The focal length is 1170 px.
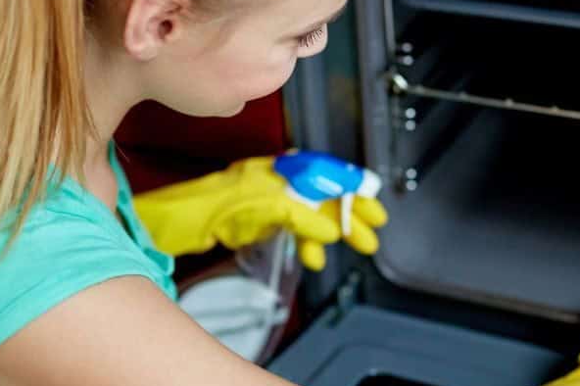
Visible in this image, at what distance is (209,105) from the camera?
0.89m

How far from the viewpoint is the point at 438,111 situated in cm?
147

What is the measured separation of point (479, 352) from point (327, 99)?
0.32 meters

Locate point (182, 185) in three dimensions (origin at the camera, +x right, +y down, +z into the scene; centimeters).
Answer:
(-12, -1, 137)

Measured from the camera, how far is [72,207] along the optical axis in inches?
34.3

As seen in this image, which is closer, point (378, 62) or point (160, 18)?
point (160, 18)

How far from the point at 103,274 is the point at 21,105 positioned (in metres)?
0.13

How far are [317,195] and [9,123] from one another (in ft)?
1.67

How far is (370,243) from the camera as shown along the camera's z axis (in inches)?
50.8

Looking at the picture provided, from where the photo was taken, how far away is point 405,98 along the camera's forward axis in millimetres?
1331

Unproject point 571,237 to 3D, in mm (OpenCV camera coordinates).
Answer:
(349, 56, 1434)

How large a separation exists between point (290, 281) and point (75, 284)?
2.14ft

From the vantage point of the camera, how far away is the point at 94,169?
1.11 m

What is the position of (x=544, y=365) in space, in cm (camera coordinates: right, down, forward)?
(27, 19, 125)

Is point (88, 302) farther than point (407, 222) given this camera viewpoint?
No

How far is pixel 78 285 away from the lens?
798 millimetres

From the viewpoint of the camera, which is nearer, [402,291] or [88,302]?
[88,302]

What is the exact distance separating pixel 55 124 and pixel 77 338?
0.48ft

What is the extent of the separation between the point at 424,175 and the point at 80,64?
738mm

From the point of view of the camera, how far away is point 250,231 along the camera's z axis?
1329mm

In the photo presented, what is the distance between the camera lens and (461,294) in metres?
1.30
